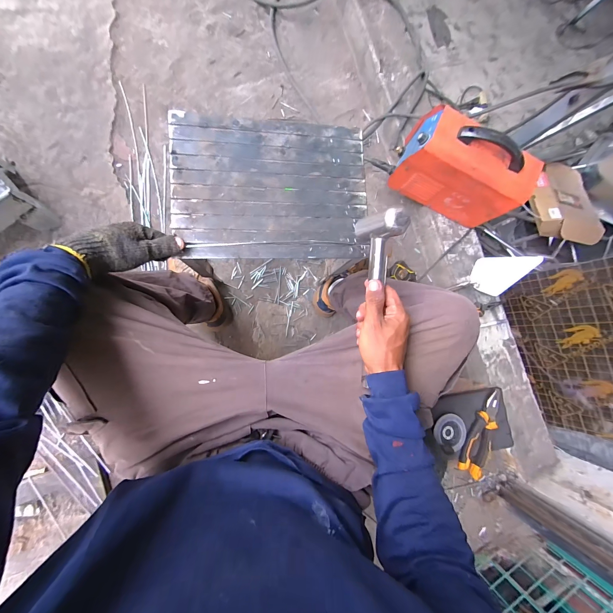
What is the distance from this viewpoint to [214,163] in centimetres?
44.9

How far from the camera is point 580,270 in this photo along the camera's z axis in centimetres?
74.2

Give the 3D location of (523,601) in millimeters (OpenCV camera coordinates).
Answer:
(611, 830, 730)

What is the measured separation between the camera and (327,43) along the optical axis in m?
0.92

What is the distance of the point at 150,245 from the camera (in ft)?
1.26

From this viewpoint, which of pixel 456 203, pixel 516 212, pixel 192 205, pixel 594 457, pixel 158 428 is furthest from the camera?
pixel 516 212

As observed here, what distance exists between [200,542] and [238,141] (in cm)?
54.8

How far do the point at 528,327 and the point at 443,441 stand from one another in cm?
61.4

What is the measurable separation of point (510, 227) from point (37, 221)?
1.85 m

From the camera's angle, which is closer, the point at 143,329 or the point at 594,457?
the point at 143,329

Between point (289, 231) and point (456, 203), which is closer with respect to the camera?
point (289, 231)

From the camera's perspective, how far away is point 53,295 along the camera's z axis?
272mm

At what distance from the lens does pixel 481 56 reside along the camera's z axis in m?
1.42

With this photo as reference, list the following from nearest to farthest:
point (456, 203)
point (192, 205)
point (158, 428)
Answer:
point (158, 428)
point (192, 205)
point (456, 203)

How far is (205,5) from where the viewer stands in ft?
2.85

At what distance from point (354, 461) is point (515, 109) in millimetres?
1942

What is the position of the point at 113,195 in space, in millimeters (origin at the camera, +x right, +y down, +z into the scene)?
(-585, -336, 784)

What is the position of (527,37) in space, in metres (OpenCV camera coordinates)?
(1.239, -1.507, 1.453)

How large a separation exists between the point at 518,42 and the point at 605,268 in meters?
1.64

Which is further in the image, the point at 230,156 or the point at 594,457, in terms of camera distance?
the point at 594,457

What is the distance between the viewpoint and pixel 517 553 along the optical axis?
881mm

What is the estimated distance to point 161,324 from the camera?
15.05 inches

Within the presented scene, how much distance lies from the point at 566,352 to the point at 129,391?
1163 mm
